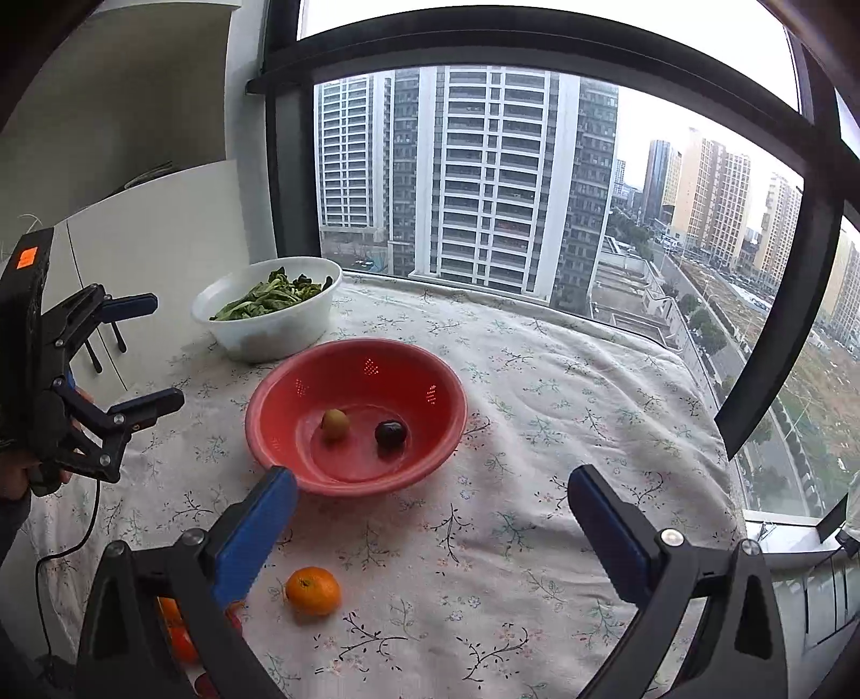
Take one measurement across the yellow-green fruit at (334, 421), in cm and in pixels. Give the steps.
Physical span ≈ 3.3 cm
Opposite edges: (334, 408), (334, 443)
Span in pixels = 443 − 408 = 35 px
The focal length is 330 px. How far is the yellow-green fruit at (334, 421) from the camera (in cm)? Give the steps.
Depth = focal length × physical span ÷ span in pixels = 330 × 3.3 ÷ 35 = 31.1 cm
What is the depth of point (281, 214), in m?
0.594
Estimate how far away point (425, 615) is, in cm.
18.3
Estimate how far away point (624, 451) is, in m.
0.301
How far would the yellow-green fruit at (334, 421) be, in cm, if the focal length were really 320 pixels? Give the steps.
Depth = focal length × physical span ÷ span in pixels = 320 × 3.3 ÷ 35 = 30.2 cm
